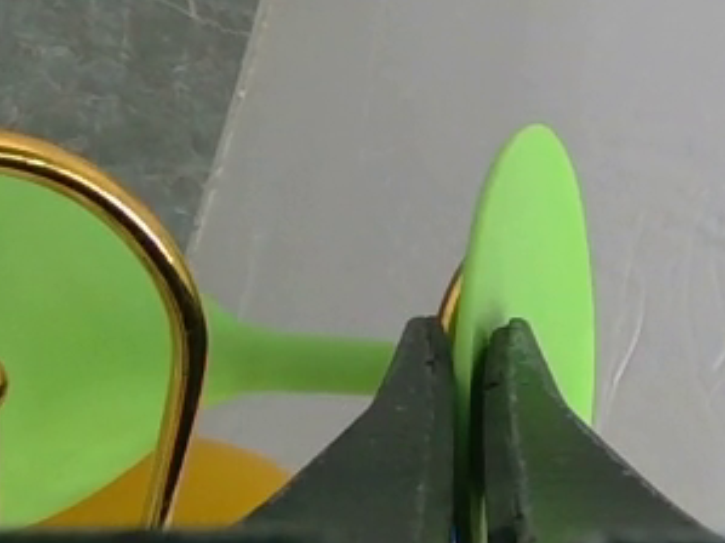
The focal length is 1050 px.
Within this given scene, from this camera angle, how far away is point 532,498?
8.3 centimetres

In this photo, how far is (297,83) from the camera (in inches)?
24.48

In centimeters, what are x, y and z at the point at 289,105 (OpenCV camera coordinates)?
(-4.1, -9.8, 61.9)

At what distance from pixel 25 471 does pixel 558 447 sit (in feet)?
0.37

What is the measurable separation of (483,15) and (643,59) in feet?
0.34

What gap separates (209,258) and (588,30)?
0.24 m

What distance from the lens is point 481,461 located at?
98mm

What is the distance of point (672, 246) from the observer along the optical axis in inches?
18.68

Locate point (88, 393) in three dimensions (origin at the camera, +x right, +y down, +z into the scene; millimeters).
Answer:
(-45, 20, 182)

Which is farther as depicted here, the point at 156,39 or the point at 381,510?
the point at 156,39

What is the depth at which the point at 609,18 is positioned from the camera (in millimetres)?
532

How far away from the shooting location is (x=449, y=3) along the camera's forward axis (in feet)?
1.95

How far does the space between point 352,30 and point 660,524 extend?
0.57 metres

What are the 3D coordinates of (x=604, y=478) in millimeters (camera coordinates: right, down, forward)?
(21, 18, 88)

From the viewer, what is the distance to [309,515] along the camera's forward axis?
8.3 cm

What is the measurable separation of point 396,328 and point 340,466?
0.46m

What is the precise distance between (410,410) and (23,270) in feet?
0.32

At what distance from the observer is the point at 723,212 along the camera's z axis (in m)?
0.47

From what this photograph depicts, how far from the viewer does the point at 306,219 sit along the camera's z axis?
1.972 ft
